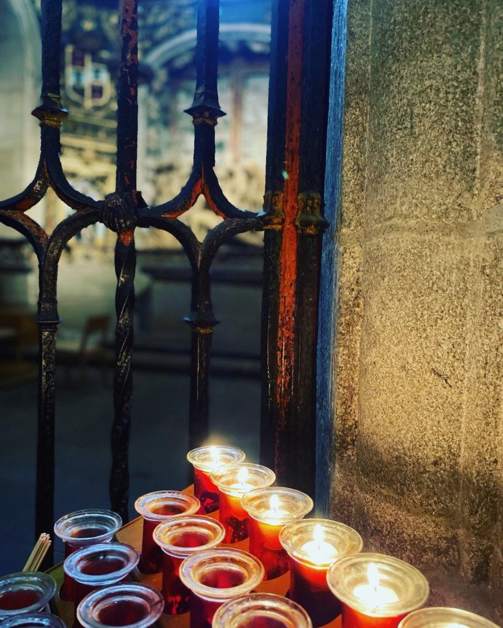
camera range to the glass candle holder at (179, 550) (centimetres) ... 66.8
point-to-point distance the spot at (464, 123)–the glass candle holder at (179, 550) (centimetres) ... 46.0
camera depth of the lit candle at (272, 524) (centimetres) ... 70.3
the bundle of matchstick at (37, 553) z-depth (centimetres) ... 73.6
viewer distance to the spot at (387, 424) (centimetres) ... 77.1
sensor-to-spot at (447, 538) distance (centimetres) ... 73.6
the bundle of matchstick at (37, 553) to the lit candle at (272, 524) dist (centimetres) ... 22.6
